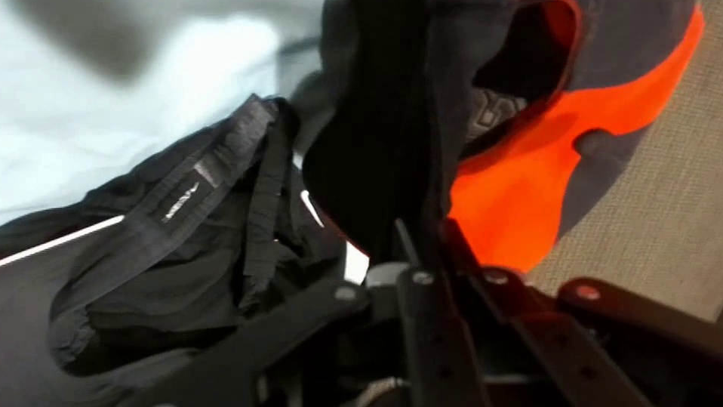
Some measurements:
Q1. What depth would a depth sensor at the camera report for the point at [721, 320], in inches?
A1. About 104.4 inches

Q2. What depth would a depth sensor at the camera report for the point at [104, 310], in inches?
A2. About 13.8 inches

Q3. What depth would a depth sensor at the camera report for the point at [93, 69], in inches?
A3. About 12.0 inches

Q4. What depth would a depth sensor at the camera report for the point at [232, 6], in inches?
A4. About 12.8 inches

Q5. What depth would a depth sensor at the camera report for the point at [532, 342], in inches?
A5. About 3.9 inches

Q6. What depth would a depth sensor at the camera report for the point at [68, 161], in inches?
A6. About 12.5 inches

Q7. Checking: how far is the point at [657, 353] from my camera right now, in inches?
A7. About 4.4 inches

